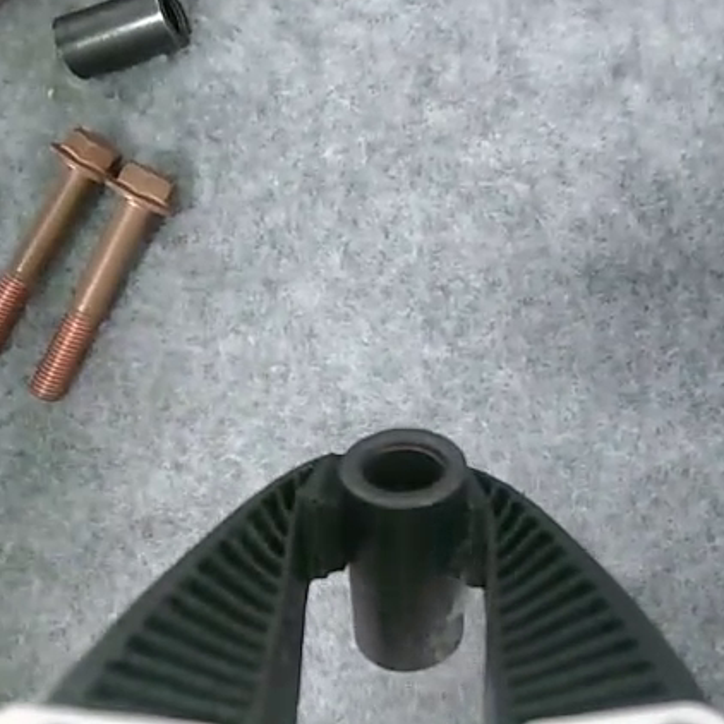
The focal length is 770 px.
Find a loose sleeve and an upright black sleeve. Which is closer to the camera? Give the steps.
Loose sleeve: pixel (120, 30), depth ≈ 21.8 cm
Upright black sleeve: pixel (402, 553), depth ≈ 11.6 cm
Compare the depths: 11.6 < 21.8
Closer: upright black sleeve
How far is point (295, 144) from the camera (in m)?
0.23
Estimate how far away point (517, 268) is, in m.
0.21
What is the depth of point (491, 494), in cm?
11.9
